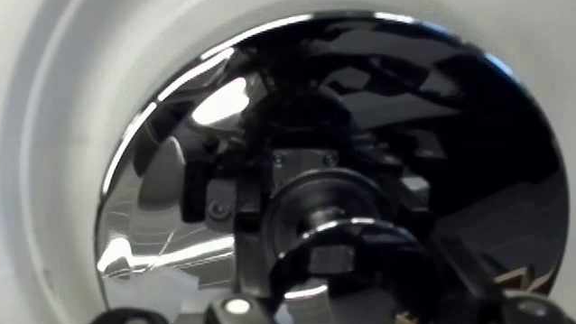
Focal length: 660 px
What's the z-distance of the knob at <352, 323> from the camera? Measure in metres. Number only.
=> 0.187
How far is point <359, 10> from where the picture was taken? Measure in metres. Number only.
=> 0.170
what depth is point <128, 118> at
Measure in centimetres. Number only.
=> 18.6
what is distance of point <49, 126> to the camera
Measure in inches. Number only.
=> 6.9
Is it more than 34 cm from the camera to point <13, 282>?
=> No.
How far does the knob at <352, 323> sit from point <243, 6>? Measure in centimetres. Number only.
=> 9.2
